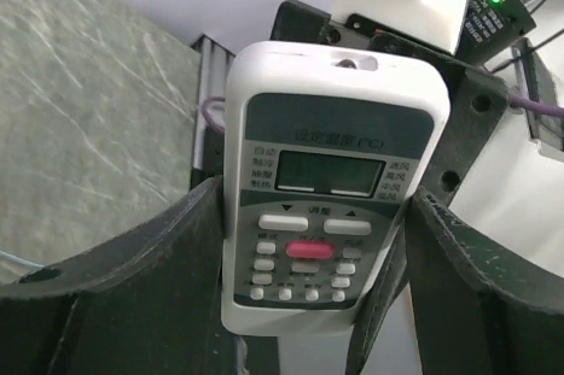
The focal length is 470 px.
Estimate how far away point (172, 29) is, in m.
0.708
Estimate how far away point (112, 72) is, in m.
0.536
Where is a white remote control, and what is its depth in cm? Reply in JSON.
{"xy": [335, 128], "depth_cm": 11.5}
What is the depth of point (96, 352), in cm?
6.4
